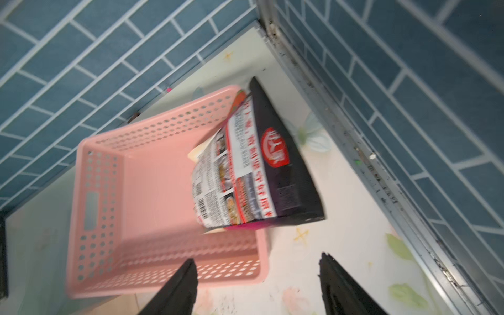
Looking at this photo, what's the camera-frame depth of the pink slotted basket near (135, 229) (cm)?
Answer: approx. 36.9 cm
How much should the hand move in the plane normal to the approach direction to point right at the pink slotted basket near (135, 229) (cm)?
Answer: left by 25.1 cm, down by 19.2 cm
